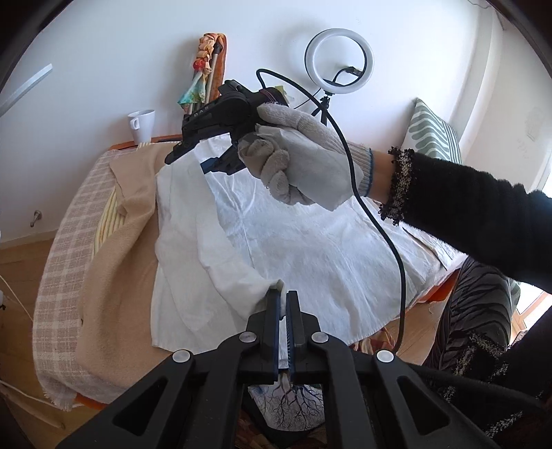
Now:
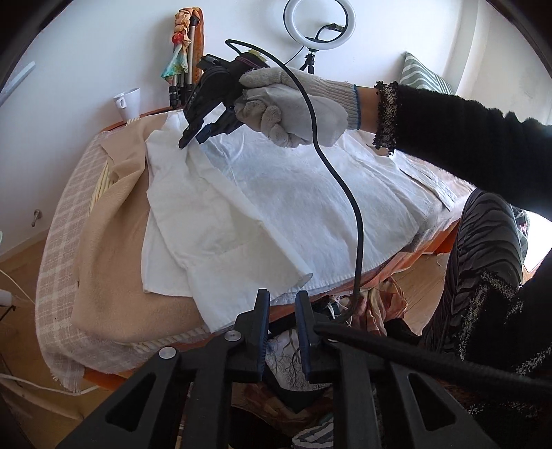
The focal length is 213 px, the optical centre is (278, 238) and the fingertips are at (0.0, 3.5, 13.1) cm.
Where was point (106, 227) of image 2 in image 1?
[114, 272]
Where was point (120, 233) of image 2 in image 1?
[128, 279]
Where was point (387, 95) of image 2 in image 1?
[402, 165]
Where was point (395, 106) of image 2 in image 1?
[409, 178]
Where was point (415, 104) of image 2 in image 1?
[429, 177]
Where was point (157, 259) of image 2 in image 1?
[167, 314]
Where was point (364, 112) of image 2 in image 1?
[376, 179]
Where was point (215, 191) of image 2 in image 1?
[223, 251]
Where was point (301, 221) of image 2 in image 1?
[308, 289]
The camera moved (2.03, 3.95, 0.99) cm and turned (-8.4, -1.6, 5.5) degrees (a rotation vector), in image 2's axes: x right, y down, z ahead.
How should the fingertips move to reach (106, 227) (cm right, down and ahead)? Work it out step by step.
Same point in image 1: (114, 272)
Lens distortion: too large to triangulate
Estimated depth ~ 18.3 cm
Right of the camera ~ -19.6 cm
Down from the camera ~ -1.2 cm
Offset = (right, down, depth) - fingertips = (-19.6, -1.2, 18.3) - (0.0, 3.5, 13.1) = (-19.6, -4.7, 5.2) cm
If I closed now, would that point be between the fingertips? no
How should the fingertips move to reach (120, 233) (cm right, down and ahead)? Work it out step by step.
Same point in image 1: (128, 279)
Lens distortion: too large to triangulate
Estimated depth ~ 20.2 cm
Right of the camera ~ -18.8 cm
Down from the camera ~ -0.6 cm
Offset = (right, down, depth) - fingertips = (-18.8, -0.6, 20.2) - (0.0, 3.5, 13.1) = (-18.8, -4.1, 7.1) cm
If I closed now, would that point be between the fingertips? no
